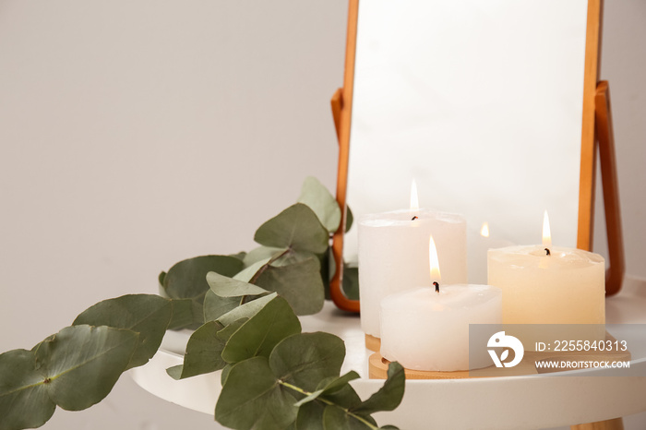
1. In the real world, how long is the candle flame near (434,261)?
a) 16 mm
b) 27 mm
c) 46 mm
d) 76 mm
b) 27 mm
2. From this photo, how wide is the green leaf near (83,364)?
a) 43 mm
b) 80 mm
a) 43 mm
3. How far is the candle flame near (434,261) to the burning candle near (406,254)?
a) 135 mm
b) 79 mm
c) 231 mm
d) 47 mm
d) 47 mm
